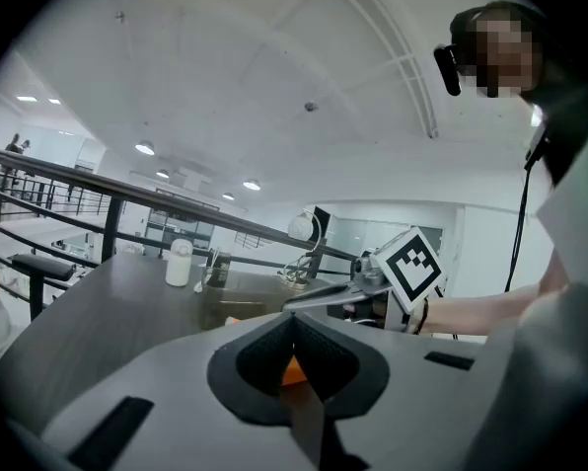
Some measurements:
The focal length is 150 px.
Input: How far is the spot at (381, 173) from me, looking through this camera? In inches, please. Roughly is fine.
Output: 98 in, roughly.
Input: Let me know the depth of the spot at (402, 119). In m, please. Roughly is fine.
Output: 1.91 m.
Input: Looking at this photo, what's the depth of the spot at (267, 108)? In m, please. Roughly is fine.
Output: Roughly 2.48 m.
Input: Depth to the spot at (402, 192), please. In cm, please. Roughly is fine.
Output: Close to 218 cm.
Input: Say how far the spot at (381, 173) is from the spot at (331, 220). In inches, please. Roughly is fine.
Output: Around 115 in, point to point.
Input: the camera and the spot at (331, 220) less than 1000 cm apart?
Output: Yep
